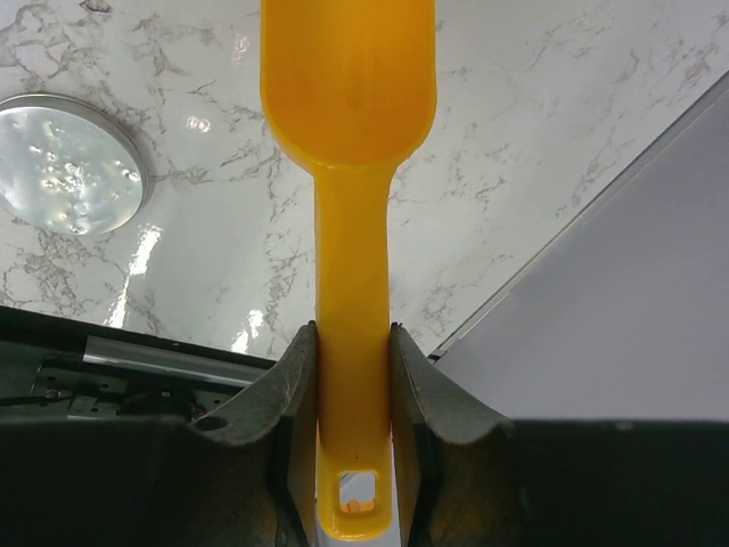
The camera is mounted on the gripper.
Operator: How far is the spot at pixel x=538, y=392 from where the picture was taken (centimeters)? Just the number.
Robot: 43.0
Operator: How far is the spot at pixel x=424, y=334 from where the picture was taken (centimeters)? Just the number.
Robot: 44.9
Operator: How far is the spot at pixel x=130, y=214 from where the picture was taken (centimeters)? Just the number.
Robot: 27.5
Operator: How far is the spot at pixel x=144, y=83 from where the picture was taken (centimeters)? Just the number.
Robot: 23.7
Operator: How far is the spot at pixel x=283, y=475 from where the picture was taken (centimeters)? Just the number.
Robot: 6.8
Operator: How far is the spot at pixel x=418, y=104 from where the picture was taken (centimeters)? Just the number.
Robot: 12.2
